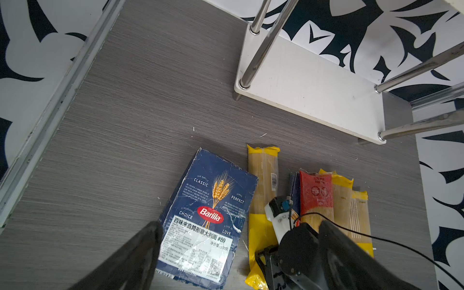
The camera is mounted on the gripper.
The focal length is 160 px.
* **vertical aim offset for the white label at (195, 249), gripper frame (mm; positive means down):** +185
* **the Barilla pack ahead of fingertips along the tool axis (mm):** 132
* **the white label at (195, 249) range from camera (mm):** 268
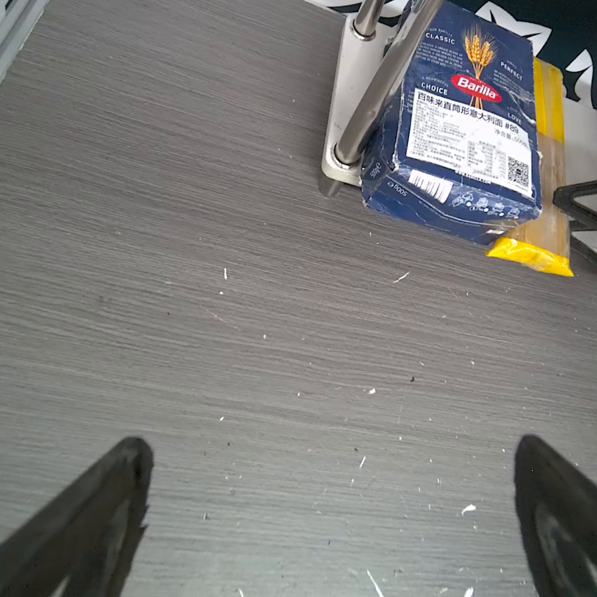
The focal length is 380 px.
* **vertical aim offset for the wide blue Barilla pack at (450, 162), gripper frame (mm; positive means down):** -6
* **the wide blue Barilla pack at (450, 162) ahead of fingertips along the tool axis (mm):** 243
